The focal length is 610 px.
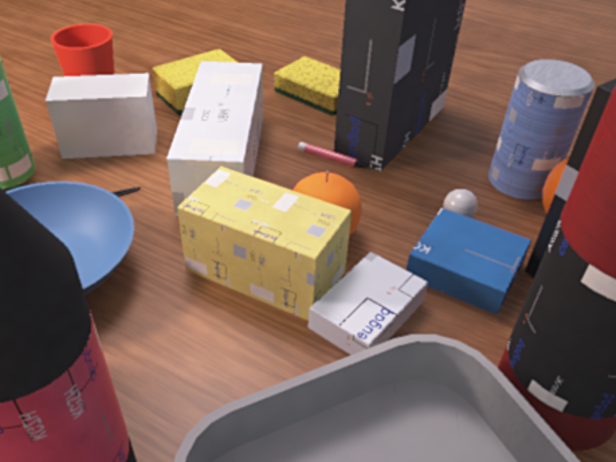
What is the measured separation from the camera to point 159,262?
0.540 meters

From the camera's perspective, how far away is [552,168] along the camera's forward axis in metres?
0.600

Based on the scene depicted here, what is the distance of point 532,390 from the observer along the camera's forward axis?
402mm

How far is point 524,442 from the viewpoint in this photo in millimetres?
393

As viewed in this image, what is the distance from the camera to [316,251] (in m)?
0.453

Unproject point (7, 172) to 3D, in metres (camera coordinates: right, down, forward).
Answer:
(-0.295, -0.057, 0.595)

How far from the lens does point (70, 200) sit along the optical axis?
1.834ft

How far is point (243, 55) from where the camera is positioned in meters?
0.854

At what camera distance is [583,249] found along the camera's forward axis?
1.089ft

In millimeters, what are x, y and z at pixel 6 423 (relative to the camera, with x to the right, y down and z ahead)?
(-136, 87, 267)

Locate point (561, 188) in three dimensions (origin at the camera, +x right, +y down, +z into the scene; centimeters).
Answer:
(19.7, -3.2, 48.6)

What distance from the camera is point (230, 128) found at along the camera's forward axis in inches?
23.03

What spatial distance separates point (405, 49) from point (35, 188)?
1.198 feet

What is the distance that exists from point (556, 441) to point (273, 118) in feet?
1.590
